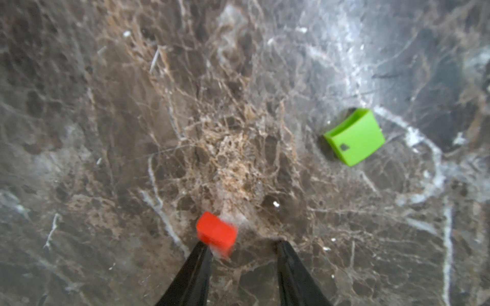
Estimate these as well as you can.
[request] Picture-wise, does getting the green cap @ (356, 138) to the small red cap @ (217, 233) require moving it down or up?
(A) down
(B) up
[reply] A
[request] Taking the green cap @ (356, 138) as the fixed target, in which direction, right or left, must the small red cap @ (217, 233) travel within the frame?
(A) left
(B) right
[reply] B
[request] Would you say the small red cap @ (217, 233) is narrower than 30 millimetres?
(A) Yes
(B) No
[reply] A
